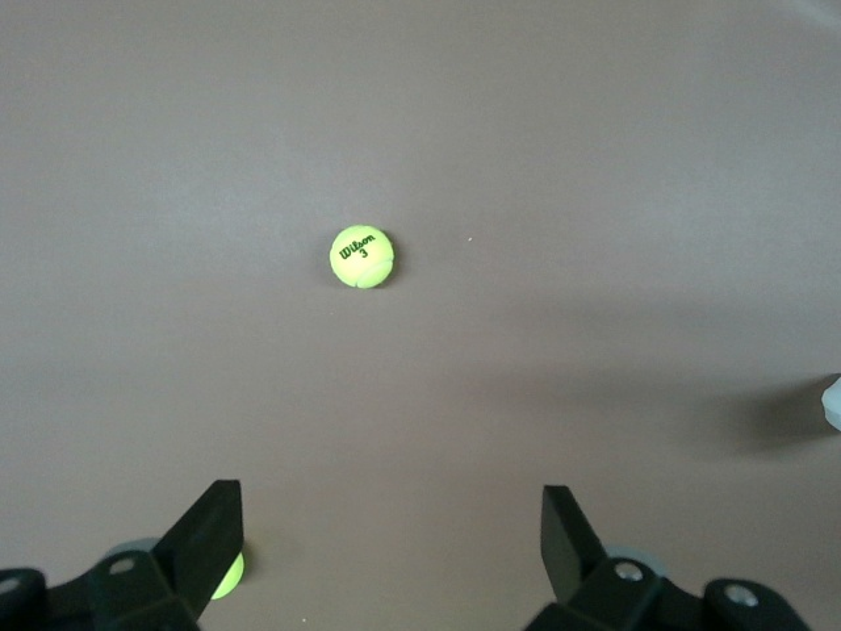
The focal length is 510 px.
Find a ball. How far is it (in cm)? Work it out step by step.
Pixel: (360, 253)
Endpoints: (330, 257), (393, 257)
Size in the image = 393 - 330 = 63 px
True size ≈ 6.7 cm
Depth = focal length · true size / size in the image = 510 · 6.7 / 63 = 54.2 cm
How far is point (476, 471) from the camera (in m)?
0.625
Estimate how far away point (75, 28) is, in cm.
57.1
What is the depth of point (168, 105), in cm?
57.9
